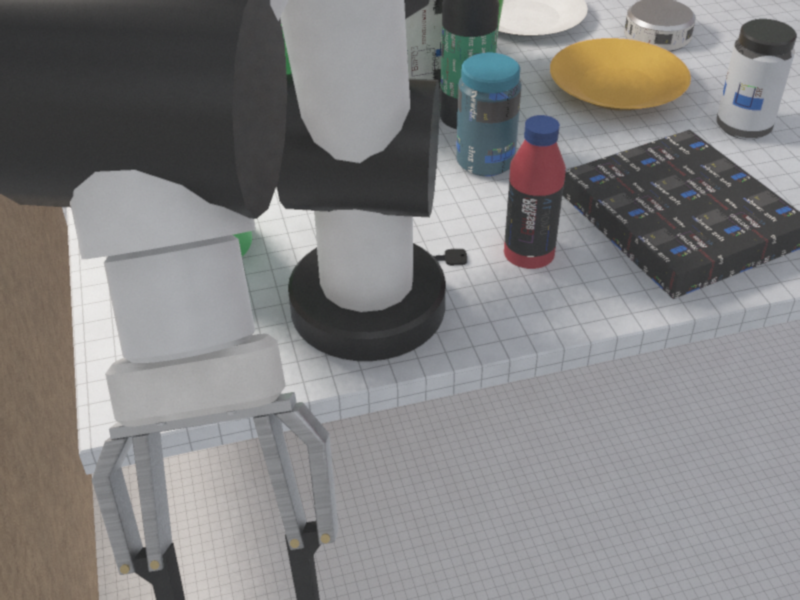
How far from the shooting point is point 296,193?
2.460 ft

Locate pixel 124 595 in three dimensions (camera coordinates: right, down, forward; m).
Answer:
(-0.403, 0.432, 1.439)

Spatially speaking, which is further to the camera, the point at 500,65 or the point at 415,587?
the point at 415,587

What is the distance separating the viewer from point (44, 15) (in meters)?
0.417

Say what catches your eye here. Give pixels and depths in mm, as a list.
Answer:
- bottle [535, 195]: 874 mm

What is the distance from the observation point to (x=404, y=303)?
848mm

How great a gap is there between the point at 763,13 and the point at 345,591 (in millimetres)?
994

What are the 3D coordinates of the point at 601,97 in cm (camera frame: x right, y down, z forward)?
(23.6, -23.7, 115.0)

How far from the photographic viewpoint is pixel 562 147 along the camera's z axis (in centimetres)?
108.2

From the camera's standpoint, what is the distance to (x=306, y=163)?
0.730 m

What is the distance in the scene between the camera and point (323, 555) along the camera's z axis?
148.5cm

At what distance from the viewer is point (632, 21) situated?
1.231 metres

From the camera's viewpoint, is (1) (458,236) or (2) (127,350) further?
(1) (458,236)

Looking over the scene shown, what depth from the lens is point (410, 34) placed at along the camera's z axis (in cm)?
107.9

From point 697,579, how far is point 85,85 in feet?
4.220

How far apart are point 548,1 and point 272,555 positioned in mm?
896

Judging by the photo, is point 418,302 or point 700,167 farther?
point 700,167

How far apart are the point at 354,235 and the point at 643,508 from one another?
0.944 m
